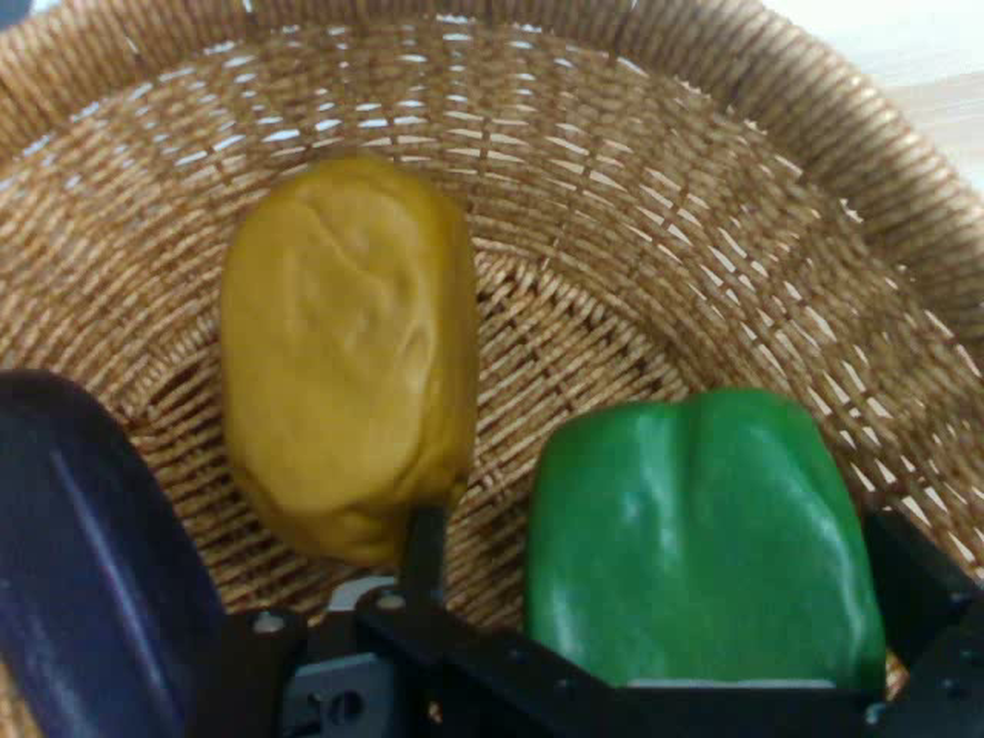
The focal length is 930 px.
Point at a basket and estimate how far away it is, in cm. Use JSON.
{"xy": [692, 185], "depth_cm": 20.7}
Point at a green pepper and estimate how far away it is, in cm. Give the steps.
Location: (700, 538)
Endpoints: (528, 524), (868, 554)
Span in the image = √((868 - 528)² + (554 - 524)²) = 341 px
Actual span ≈ 5.8 cm
Distance from the camera = focal length × actual span / span in the image = 930 × 5.8 / 341 = 15.8 cm
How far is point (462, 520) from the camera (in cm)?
22.9
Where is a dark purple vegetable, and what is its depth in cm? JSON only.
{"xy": [85, 538], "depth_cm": 19.8}
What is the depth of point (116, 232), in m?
0.226
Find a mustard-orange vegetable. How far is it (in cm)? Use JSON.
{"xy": [346, 354], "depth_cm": 18.1}
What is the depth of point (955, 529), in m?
0.186
